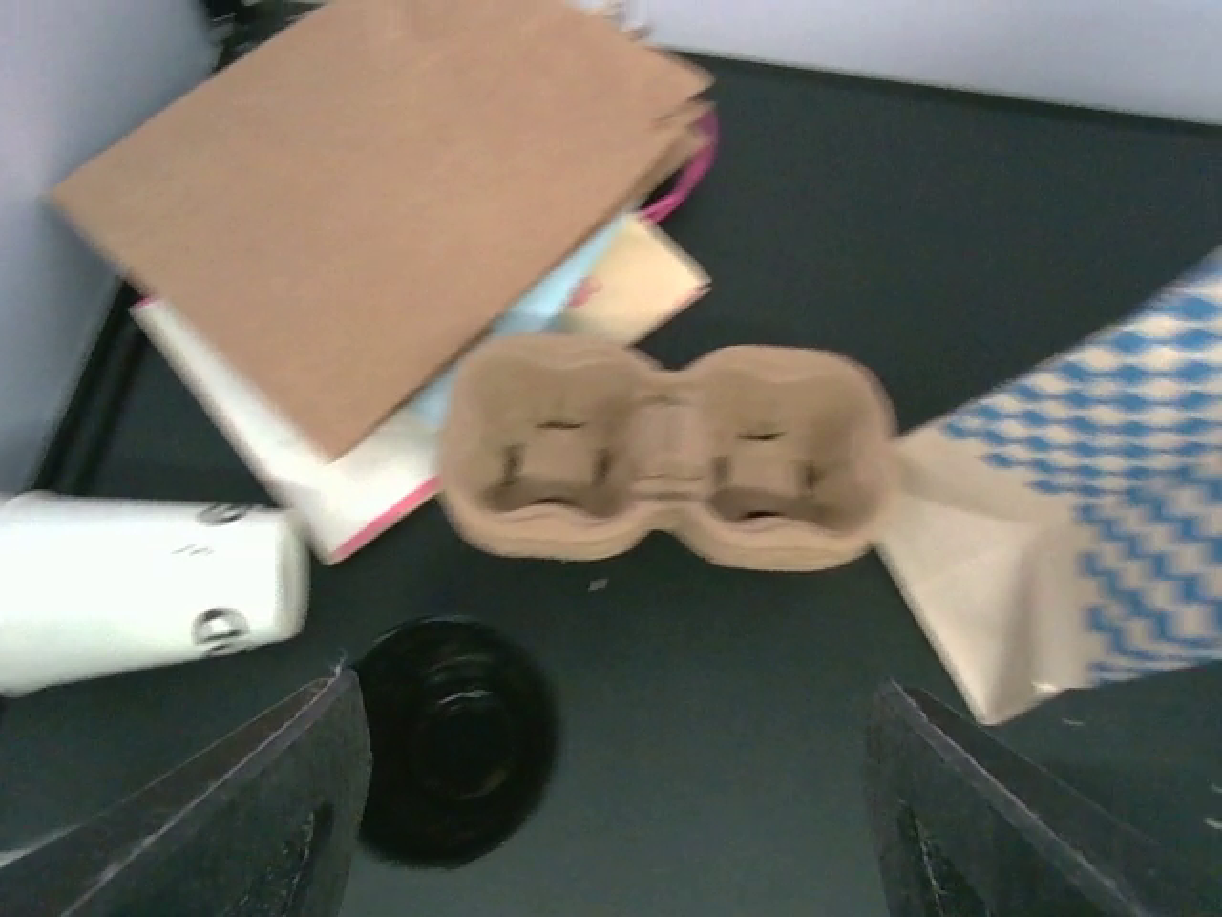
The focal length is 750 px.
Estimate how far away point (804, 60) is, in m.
0.57
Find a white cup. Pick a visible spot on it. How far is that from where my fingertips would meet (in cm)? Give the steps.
Where the fingertips would meet: at (617, 723), depth: about 9.6 cm
White cup: at (111, 583), depth: about 30.8 cm
Forward = object depth - fingertip depth = 30.8 - 9.6 = 21.2 cm
Right of the fingertips: about -20.9 cm
Down from the fingertips: about 1.7 cm
Total distance = sqrt(forward^2 + right^2 + down^2) = sqrt(21.2^2 + (-20.9)^2 + 1.7^2) = 29.8 cm
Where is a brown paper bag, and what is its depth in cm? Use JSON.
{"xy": [363, 190], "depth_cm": 43.9}
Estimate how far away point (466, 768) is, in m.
0.35
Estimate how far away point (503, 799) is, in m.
0.33
